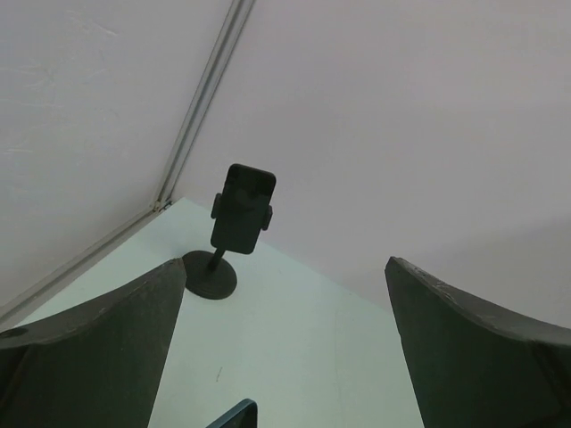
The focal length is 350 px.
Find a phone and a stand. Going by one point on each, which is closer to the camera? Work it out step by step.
Phone: at (241, 209), depth ≈ 54.8 cm
Stand: at (211, 276), depth ≈ 62.1 cm
Compare the depths: 54.8 < 62.1
Closer to the camera: phone
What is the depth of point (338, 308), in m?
0.762
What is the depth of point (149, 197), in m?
0.763
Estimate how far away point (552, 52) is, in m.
0.603
